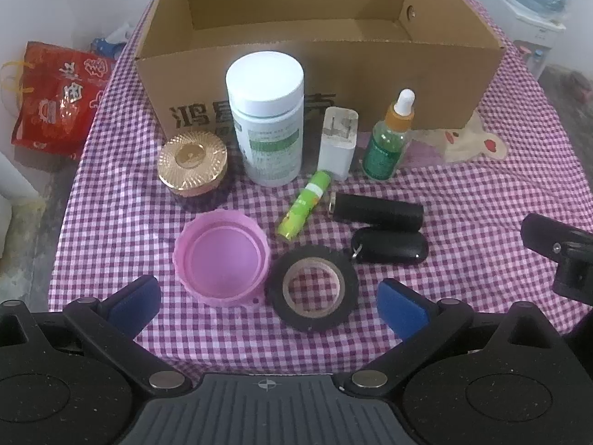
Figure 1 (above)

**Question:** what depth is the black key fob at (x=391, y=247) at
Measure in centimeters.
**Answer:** ~27.0 cm

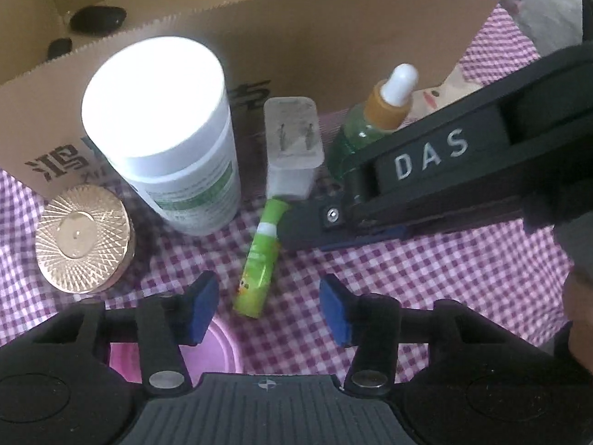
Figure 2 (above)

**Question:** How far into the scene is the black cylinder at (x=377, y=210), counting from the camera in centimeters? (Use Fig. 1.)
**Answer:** ~28.1 cm

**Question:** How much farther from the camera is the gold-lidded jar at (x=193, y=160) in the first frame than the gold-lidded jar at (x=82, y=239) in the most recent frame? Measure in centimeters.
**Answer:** 13.2 cm

